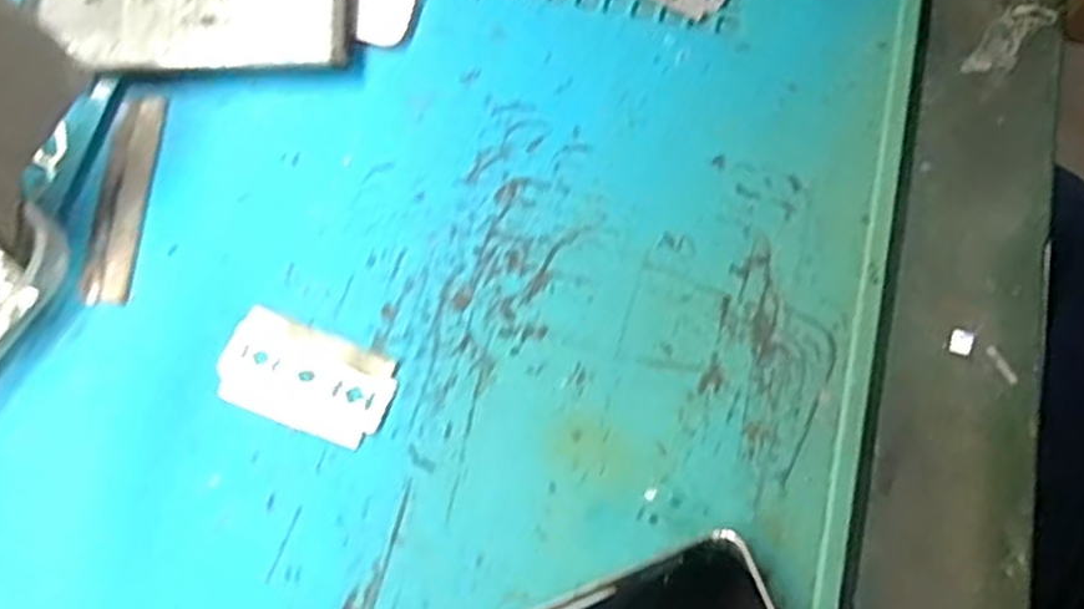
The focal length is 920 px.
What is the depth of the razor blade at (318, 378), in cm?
22.2
